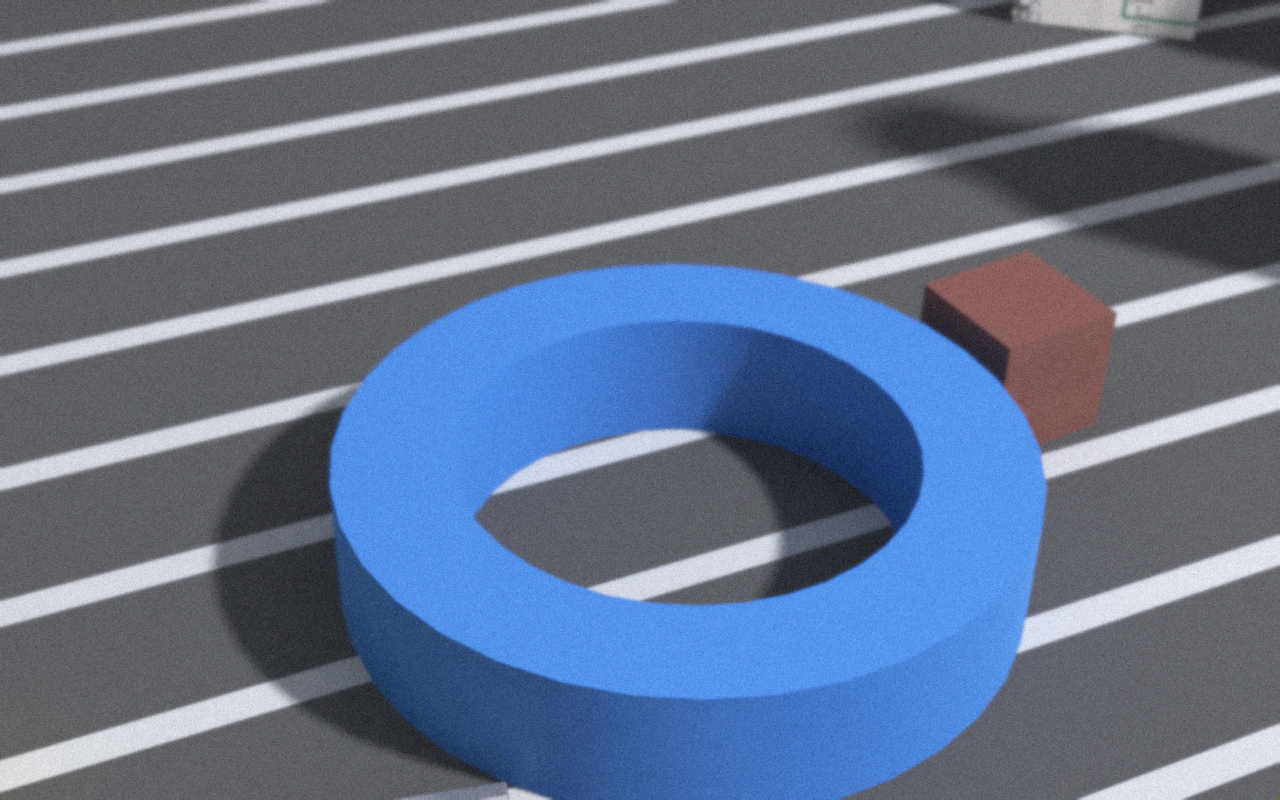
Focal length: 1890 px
Seen from the camera, the block at pixel (1029, 337) lies at a depth of 0.33 meters.
Seen from the camera, the point at (686, 327) lies at a depth of 0.34 meters.
The block at pixel (1029, 337) lies at a distance from the point at (1015, 115) of about 0.14 meters.
Of the two, the point at (1015, 115) and the point at (938, 684), the one nearest the camera is the point at (938, 684).
